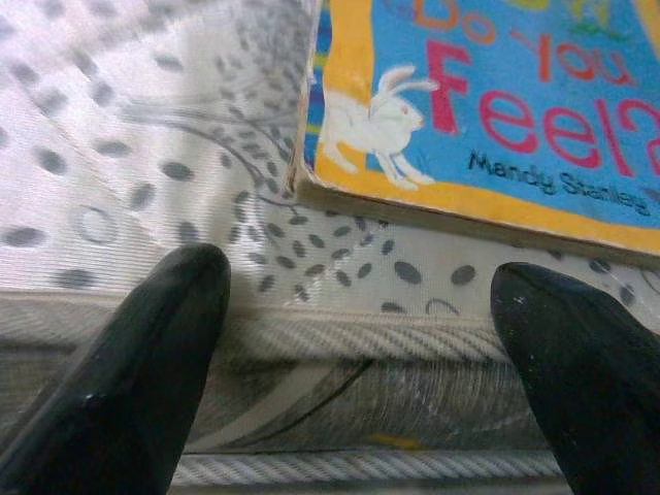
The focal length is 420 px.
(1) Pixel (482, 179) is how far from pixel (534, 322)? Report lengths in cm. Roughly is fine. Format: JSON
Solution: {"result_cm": 5}
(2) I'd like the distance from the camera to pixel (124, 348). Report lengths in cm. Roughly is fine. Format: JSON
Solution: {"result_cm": 6}
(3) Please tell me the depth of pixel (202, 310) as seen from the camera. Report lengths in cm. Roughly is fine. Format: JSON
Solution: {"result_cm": 8}
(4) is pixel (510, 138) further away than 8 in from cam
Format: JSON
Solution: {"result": false}
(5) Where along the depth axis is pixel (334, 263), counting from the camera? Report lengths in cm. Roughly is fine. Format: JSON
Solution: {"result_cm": 11}
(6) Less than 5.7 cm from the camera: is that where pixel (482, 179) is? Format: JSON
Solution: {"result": false}
